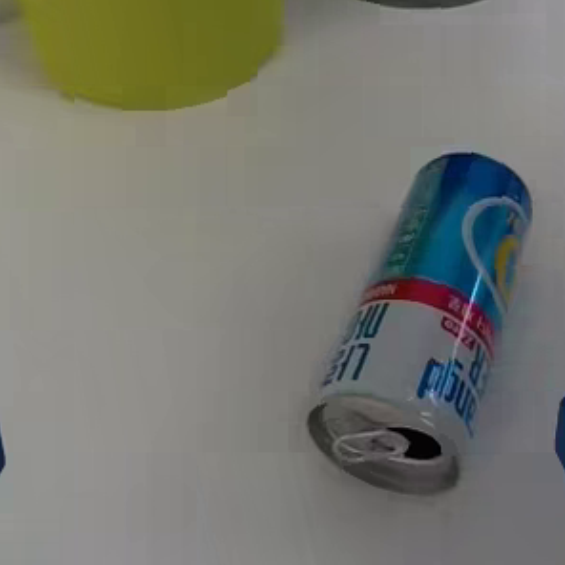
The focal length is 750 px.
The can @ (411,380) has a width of 0.048 m.
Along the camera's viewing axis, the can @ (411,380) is 0.233 m out.
